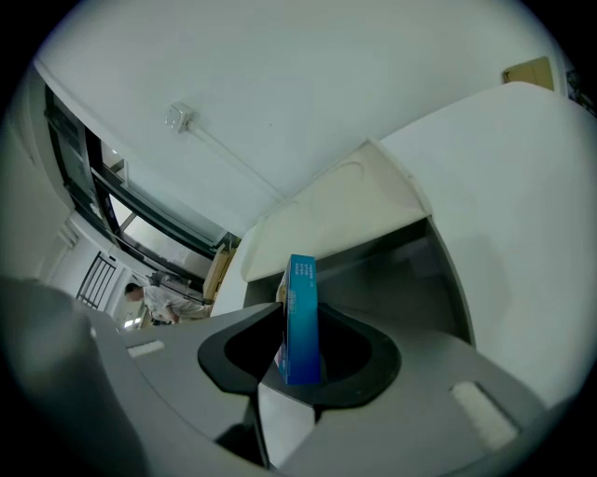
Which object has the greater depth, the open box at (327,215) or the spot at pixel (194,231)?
The spot at pixel (194,231)
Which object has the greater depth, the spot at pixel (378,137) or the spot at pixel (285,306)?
The spot at pixel (378,137)
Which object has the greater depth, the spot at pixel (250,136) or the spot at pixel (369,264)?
The spot at pixel (250,136)
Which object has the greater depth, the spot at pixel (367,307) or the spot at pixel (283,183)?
The spot at pixel (283,183)
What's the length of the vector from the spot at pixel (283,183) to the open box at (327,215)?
42.3 centimeters
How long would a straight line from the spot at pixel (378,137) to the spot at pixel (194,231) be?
176.7 centimeters
